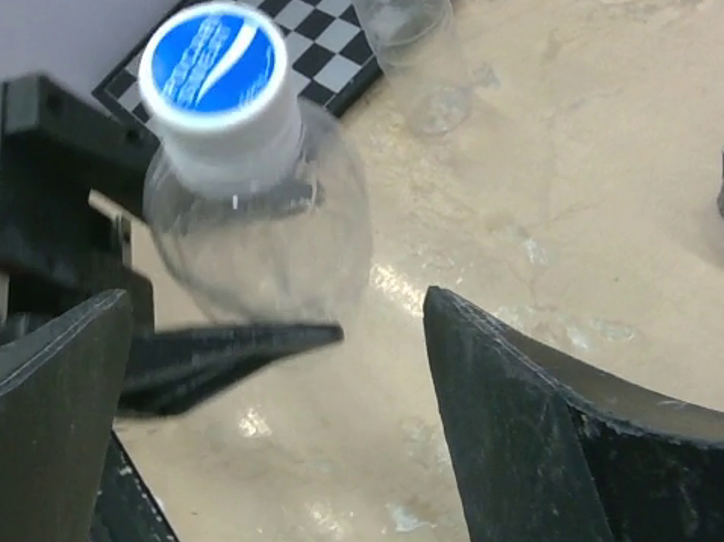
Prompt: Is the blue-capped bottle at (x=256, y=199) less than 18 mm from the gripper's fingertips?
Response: No.

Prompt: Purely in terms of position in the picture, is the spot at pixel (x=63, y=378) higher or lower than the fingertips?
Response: Lower.

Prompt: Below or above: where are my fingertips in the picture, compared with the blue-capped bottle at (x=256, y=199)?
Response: Below.

